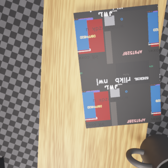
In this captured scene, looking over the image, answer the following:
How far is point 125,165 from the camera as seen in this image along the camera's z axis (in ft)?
1.13

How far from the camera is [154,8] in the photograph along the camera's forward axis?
0.922 ft

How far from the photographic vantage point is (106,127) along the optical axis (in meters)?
0.33

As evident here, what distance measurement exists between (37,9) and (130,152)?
0.965 ft

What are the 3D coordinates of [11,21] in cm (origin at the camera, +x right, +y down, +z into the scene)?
(-12.5, -10.8, 30.5)

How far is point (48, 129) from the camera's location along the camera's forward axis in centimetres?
33.7

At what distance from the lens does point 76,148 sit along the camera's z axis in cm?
34.2

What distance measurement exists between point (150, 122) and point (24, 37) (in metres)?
0.27

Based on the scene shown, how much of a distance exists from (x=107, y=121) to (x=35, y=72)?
0.16 m

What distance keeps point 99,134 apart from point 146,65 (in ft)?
0.51

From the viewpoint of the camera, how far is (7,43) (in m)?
0.31

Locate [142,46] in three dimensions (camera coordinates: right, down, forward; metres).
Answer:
(0.100, -0.063, 0.292)

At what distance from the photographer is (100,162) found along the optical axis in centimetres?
34.6

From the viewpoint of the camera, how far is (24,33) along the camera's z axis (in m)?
0.31

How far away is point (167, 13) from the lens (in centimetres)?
29.4

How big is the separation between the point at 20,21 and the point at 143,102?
257 millimetres

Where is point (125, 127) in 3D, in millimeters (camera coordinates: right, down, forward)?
(79, 83, 332)
